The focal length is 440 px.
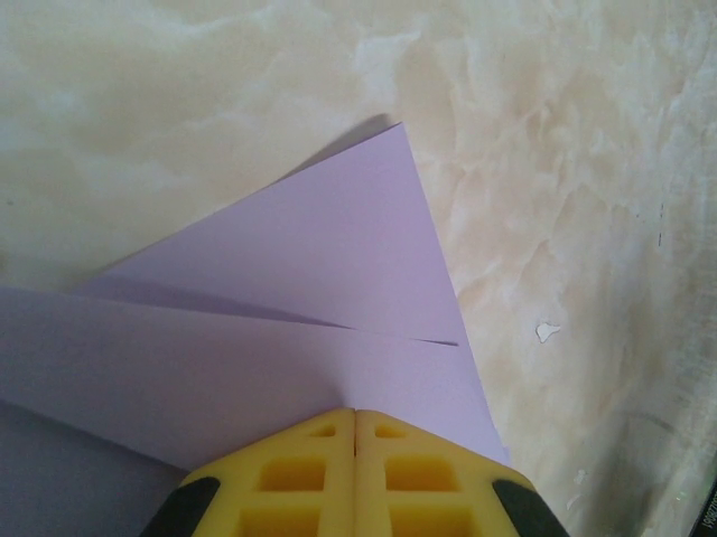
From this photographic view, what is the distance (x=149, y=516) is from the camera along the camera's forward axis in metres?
0.071

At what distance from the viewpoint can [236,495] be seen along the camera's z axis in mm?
60

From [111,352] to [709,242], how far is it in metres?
0.333

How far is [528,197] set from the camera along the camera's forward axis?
13.6 centimetres

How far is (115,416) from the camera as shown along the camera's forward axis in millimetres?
67

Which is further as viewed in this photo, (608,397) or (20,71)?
(608,397)

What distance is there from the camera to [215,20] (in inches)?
2.83

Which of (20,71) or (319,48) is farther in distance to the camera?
(319,48)

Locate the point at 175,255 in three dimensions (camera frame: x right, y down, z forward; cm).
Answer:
(-2.8, -0.3, 7.1)

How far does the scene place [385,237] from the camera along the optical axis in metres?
0.099

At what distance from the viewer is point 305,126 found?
8.4cm

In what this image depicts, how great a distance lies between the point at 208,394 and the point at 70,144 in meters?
0.044

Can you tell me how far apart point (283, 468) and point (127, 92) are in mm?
63

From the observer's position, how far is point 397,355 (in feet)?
0.339

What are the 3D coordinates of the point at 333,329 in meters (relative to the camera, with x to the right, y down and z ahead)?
(-0.004, 0.012, 0.091)

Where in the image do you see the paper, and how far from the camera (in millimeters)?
[336,258], 91 millimeters

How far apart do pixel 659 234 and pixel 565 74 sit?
11.5 centimetres

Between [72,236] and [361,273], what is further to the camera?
[361,273]
